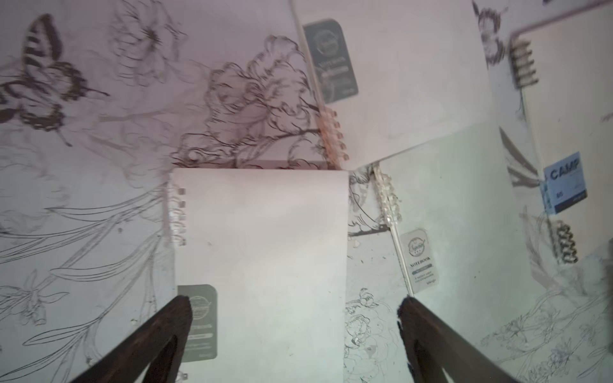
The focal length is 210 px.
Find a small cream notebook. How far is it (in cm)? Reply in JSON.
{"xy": [258, 225], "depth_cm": 19.0}
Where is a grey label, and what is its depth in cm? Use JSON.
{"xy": [201, 346], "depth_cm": 18.4}
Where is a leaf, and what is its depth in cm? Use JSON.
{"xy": [52, 298], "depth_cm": 16.1}
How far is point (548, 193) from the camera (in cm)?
25.7
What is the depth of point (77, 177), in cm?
16.3
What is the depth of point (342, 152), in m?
0.196
